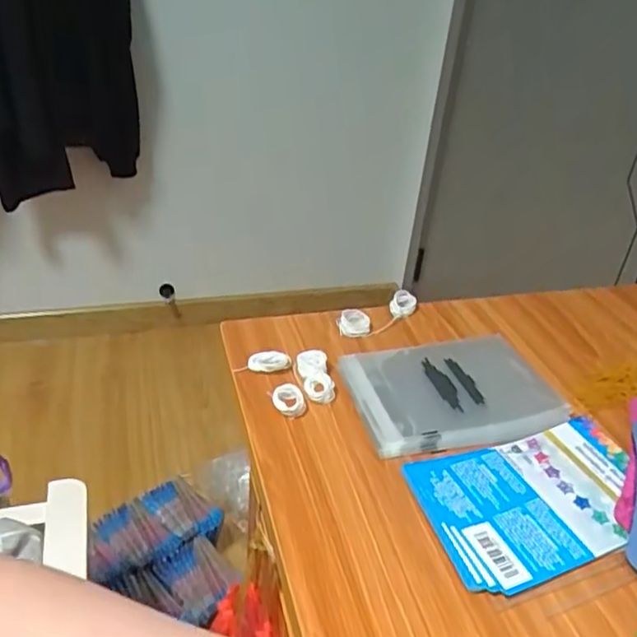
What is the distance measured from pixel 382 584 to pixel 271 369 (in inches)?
9.60

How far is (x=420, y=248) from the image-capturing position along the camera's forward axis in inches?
78.90

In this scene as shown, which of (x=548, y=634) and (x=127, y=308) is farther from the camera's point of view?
(x=127, y=308)

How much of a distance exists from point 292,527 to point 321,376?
0.174 metres

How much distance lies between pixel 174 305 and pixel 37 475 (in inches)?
25.31

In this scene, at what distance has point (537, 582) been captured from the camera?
43.8cm

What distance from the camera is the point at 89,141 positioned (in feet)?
4.690

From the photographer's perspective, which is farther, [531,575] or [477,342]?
[477,342]

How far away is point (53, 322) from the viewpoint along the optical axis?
6.219ft

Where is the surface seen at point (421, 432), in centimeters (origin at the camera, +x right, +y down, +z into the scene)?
(9.0, 9.9, 55.3)

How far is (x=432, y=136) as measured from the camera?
6.445 ft

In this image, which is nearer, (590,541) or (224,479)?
(590,541)

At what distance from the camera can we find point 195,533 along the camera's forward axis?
123.1cm

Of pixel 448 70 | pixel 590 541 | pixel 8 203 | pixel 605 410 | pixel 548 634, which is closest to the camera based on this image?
pixel 548 634

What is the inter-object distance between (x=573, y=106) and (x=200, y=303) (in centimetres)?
124.9

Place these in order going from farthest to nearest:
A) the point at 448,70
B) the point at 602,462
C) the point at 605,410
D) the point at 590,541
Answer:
1. the point at 448,70
2. the point at 605,410
3. the point at 602,462
4. the point at 590,541

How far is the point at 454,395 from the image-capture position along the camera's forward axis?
0.600m

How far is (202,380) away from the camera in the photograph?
178.2 centimetres

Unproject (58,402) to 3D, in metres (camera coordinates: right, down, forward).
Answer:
(-0.709, 0.228, 1.733)

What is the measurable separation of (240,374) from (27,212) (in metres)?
1.247

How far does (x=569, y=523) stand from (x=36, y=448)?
60.56 inches

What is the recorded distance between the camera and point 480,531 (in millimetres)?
461

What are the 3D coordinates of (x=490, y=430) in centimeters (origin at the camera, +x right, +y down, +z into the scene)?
(15.2, 9.9, 56.1)
